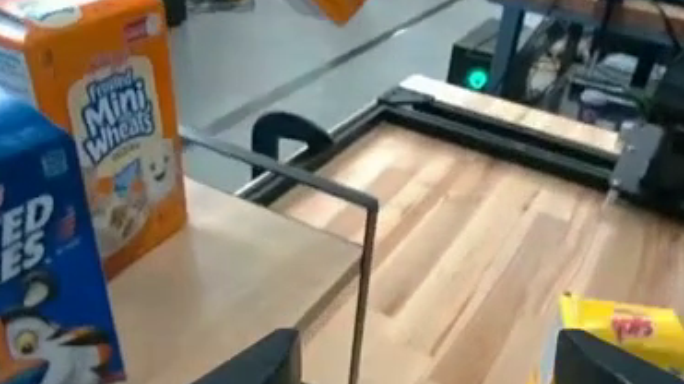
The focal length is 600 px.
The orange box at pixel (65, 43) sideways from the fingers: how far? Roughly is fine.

0.13m left.

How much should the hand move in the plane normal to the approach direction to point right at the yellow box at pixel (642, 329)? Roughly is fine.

0.14m right; 0.10m down.

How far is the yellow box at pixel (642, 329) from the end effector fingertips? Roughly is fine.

Approximately 0.26m.

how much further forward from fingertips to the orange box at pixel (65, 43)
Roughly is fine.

Approximately 0.14m.

